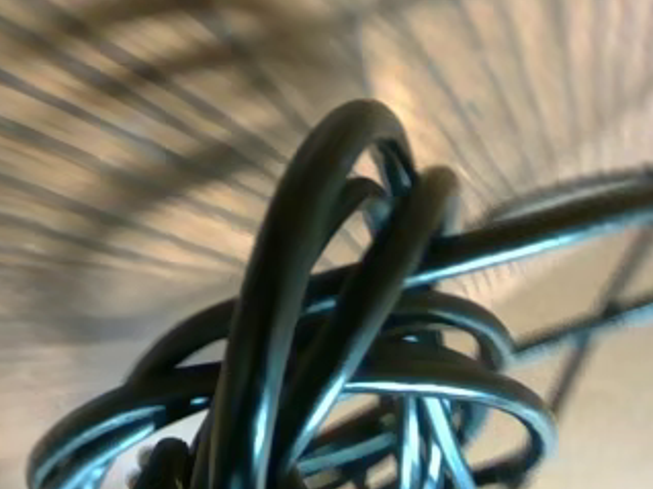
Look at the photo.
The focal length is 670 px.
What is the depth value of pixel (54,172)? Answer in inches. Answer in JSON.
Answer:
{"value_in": 3.1}
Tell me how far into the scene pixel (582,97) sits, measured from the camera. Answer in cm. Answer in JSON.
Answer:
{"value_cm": 18.9}
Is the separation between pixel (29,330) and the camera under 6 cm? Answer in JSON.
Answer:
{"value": false}
